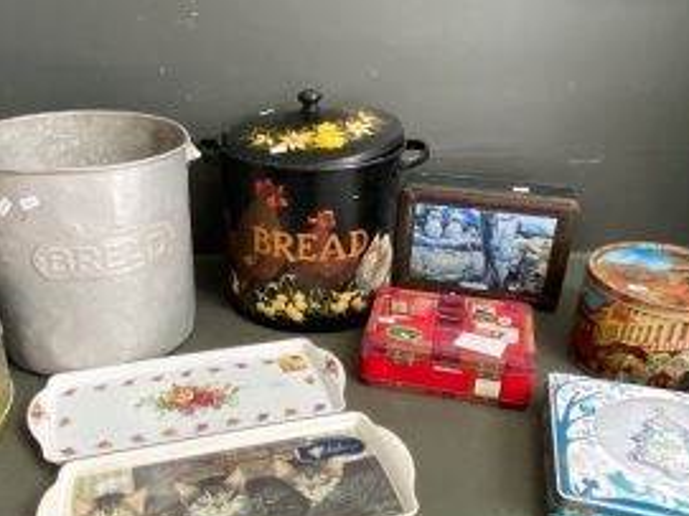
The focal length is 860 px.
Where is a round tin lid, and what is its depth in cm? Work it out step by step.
Pixel: (313, 135)
Opposite edges: (225, 141), (402, 130)
Size in pixels = √((402 - 225)² + (141 - 130)²) = 177 px
Actual size ≈ 22.0 cm
Distance = focal length × actual size / size in pixels = 860 × 22.0 / 177 = 106.9 cm
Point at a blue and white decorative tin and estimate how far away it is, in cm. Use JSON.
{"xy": [680, 479], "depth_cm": 82.9}
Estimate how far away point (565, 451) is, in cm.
85.9
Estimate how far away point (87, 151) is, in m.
1.172
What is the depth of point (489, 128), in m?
1.246
